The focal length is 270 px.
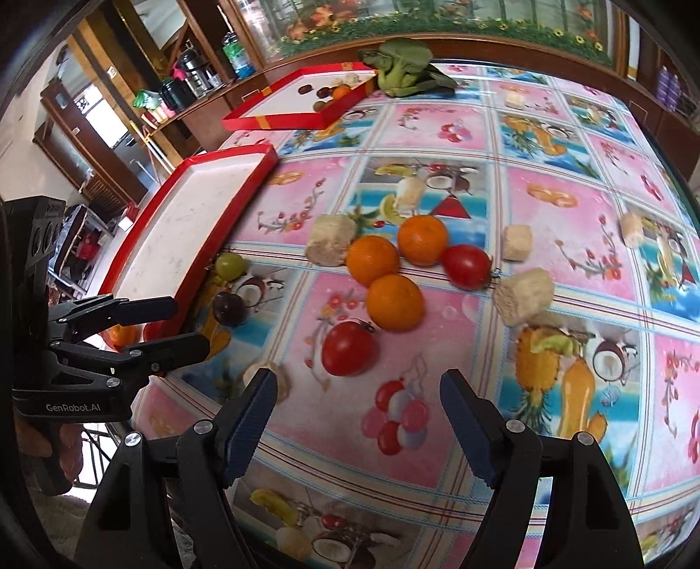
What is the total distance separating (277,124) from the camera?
34.9 centimetres

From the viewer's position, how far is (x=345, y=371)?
153 millimetres

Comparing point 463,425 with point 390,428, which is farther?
point 390,428

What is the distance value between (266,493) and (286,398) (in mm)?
71

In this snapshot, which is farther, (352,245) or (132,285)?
(132,285)

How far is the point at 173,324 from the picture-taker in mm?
207

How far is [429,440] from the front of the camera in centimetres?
13.7

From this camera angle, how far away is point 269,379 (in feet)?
0.339

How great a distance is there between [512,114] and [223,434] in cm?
43.3

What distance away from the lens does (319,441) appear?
0.152 meters

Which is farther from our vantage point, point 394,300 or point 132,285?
point 132,285

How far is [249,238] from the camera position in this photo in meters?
0.255

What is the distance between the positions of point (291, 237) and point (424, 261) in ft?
0.419

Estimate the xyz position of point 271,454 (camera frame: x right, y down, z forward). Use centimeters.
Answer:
(-5.7, 10.3, 15.3)

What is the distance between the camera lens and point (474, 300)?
169mm

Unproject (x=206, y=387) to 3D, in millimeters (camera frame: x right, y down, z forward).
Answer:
(-125, 71, 190)

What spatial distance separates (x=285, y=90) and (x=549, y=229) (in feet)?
1.954

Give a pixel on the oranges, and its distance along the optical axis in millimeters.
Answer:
(395, 302), 152 millimeters
